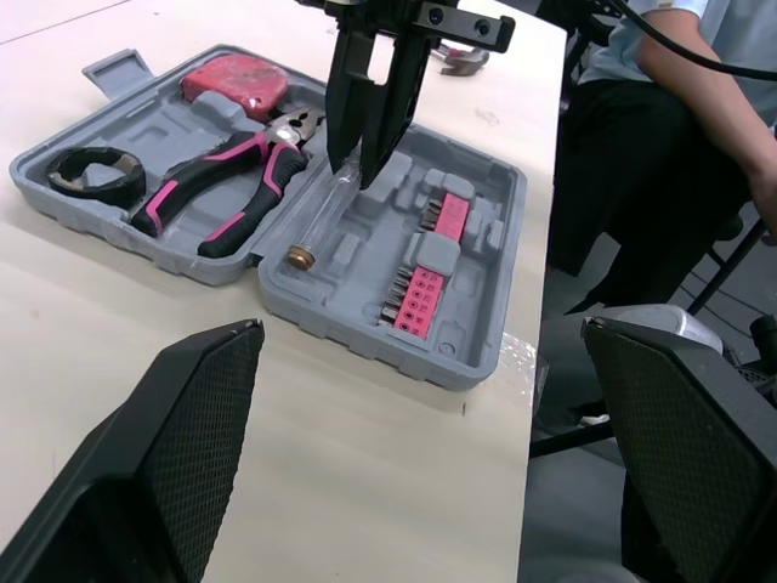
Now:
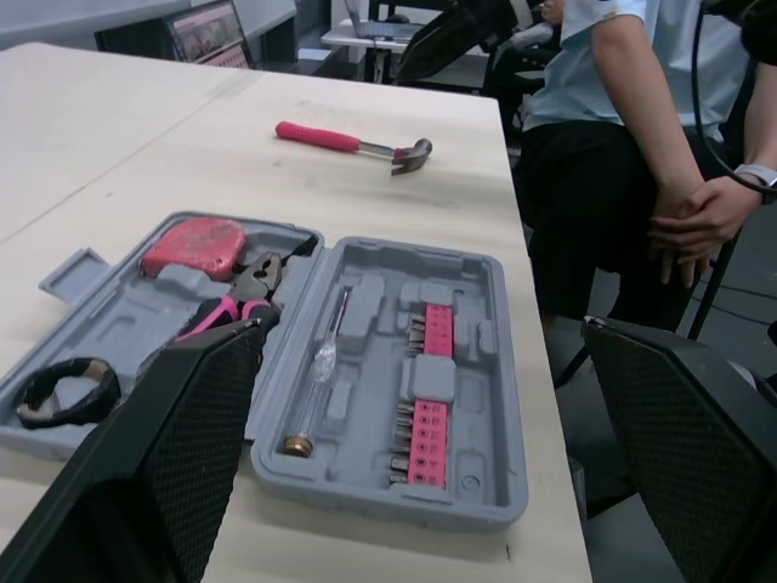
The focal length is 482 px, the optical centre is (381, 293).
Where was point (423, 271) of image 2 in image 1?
[450, 165]
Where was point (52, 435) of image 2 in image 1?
[80, 204]
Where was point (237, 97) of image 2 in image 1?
out of view
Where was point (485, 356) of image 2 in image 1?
[489, 250]
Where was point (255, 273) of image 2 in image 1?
[291, 121]
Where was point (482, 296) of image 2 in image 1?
[500, 203]
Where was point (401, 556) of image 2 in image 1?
[371, 387]
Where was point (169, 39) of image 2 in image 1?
out of view
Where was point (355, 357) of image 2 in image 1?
[368, 221]
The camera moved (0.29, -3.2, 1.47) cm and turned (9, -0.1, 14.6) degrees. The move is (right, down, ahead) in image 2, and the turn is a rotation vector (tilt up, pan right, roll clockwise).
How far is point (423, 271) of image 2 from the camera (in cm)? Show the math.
Same point in image 1: (450, 165)
Lens distortion: small
Corrected for the turn = (450, 165) rotated by (-9, 0.1, -14.6) degrees = (425, 230)
Parallax in y = 230 - 271 = -41 px
Pixels from centre = 230 - 293 = -63 px
Depth = (focal length * move down - pixels from centre * move ahead) / parallax = (482 * (-3.2) - (-63) * 1.47) / (-41) = (-1542.4 - (-92.61)) / (-41) = -1449.79 / (-41) = 35.4 cm
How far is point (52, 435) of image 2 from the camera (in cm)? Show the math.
Same point in image 1: (80, 204)
Lens distortion: small
Corrected for the turn = (80, 204) rotated by (-9, 0.1, -14.6) degrees = (79, 358)
Parallax in y = 358 - 435 = -77 px
Pixels from centre = 358 - 293 = 65 px
Depth = (focal length * move down - pixels from centre * move ahead) / parallax = (482 * (-3.2) - 65 * 1.47) / (-77) = (-1542.4 - 95.55) / (-77) = -1637.95 / (-77) = 21.3 cm
